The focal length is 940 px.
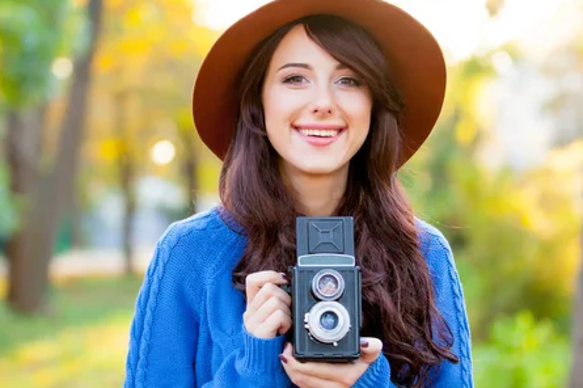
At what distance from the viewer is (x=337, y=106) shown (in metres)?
2.14

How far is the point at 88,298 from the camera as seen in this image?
2079 centimetres

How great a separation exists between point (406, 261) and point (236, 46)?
643 millimetres

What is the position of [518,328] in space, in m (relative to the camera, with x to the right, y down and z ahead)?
(2.45, 1.45, 10.12)

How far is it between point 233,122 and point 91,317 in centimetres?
1459

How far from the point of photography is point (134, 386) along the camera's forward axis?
2.08m

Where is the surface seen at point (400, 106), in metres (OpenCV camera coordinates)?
(0.27, -0.22, 2.33)

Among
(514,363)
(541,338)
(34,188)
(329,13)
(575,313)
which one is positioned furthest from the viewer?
(34,188)

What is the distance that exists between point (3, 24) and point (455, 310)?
8887mm

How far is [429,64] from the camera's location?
2.31m

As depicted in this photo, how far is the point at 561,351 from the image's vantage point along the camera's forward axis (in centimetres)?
1041

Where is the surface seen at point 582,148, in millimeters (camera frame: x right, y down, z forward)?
(4172, -649, 13412)

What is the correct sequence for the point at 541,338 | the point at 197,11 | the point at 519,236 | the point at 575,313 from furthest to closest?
1. the point at 197,11
2. the point at 519,236
3. the point at 541,338
4. the point at 575,313

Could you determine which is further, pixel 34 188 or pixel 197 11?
pixel 197 11

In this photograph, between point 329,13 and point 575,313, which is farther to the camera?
point 575,313

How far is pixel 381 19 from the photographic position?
86.3 inches

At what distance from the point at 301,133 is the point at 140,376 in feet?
2.14

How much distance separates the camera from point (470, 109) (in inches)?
634

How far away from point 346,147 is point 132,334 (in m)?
0.65

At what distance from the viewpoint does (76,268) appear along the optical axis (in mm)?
31398

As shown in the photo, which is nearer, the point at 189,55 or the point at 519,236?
the point at 519,236

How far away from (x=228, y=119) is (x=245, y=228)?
354 millimetres

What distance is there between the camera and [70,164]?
15723 mm
